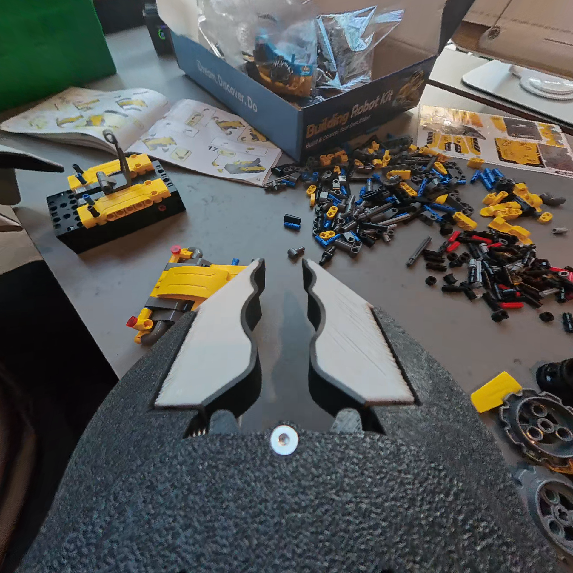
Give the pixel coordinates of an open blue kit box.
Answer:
(248, 93)

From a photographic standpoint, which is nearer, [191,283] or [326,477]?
[326,477]

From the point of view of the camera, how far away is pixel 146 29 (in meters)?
0.512

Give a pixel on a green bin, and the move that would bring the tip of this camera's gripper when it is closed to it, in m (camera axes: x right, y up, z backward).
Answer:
(46,46), offset (-0.331, 0.317, -0.179)

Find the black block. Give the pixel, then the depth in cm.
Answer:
[118, 201], 20.7 cm

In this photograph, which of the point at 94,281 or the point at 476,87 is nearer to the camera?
the point at 94,281

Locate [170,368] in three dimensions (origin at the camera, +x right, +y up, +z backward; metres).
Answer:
(-0.034, -0.024, -0.071)

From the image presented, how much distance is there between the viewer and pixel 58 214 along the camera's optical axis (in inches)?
8.28

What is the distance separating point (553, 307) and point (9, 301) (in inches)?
22.63

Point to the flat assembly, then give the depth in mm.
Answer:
(192, 279), 171 mm

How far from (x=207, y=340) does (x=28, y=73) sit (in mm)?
525

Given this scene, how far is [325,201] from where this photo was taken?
24.8cm

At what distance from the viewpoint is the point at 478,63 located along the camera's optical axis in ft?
1.470

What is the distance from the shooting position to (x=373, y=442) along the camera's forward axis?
5.1cm

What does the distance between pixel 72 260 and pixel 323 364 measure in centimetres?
25.2

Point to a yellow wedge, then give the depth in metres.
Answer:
(496,390), 0.158 metres

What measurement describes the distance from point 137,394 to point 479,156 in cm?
41.5

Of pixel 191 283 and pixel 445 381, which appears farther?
pixel 191 283

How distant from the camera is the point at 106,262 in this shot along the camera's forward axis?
215mm

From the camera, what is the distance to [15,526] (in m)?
0.182

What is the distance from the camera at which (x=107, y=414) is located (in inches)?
2.37

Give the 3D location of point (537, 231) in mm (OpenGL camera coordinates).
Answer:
(249, 55, -239)
